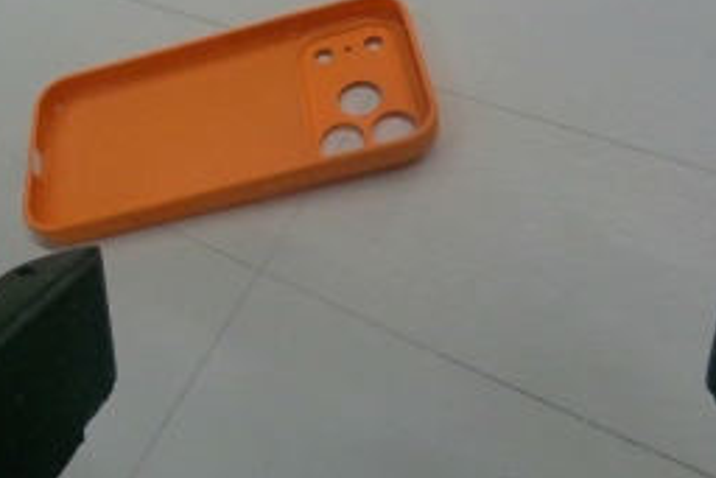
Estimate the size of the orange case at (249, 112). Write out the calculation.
Actual size ≈ 15.7 cm
Opposite edges: (28, 168), (424, 69)
Apparent size = √((424 - 28)² + (168 - 69)²) = 408 px
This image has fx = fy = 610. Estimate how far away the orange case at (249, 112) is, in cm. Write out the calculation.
Distance from the camera = focal length · actual size / apparent size = 610 · 15.7 / 408 = 23.5 cm
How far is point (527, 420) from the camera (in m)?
0.170
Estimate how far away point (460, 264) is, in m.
0.195
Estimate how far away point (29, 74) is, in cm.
26.9
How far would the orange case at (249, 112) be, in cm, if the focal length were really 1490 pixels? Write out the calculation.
Distance from the camera = focal length · actual size / apparent size = 1490 · 15.7 / 408 = 57.3 cm
